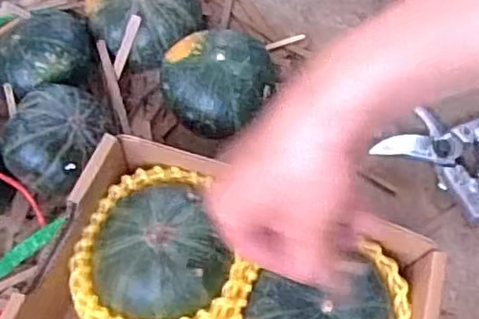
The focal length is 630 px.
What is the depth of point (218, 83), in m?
0.451
